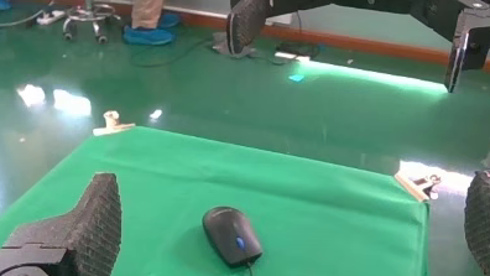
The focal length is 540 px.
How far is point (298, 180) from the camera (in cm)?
88.7
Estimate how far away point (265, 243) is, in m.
0.759
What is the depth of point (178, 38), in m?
3.478
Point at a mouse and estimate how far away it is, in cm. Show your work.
Position in the image: (225, 222)
Edges: (213, 245), (252, 225)
Size in the image = sqrt((252 - 213)**2 + (245 - 225)**2) = 44 px
Physical size ~ 5.9 cm
Distance from the camera = focal length * physical size / size in the image = 540 * 5.9 / 44 = 72.4 cm
